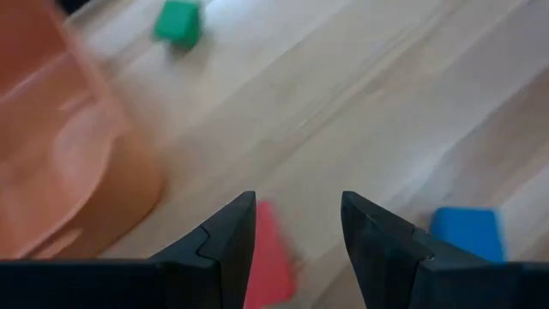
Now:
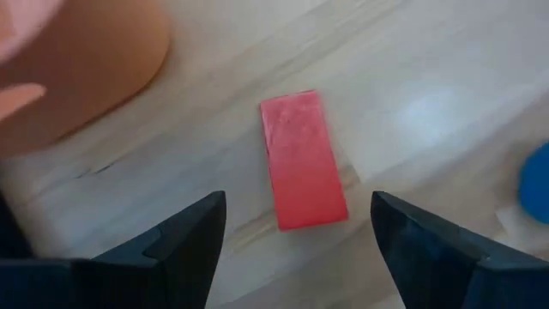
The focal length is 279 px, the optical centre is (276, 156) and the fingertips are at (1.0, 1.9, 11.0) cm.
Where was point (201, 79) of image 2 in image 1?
[188, 201]
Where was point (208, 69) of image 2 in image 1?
[193, 193]
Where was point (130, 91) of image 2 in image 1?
[137, 219]
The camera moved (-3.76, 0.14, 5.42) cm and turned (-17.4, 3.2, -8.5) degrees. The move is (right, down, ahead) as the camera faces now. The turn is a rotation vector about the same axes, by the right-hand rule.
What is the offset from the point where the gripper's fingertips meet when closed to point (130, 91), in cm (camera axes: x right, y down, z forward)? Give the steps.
Match in image 1: (137, 219)
Lens distortion: small, but the point shifts too little to triangulate reliably
Depth: about 13.7 cm
Right of the camera = (x - centre x) * depth / focal length = (130 - 276) * 13.7 / 279 = -7.2 cm
Down from the camera = (y - centre y) * depth / focal length = (91 - 156) * 13.7 / 279 = -3.2 cm
From the fingertips = (right, down, depth) - fingertips = (-7.2, -3.2, 13.7) - (1.0, 1.9, 11.0) = (-8.2, -5.1, 2.7) cm
Is that point where the fingertips would close? no
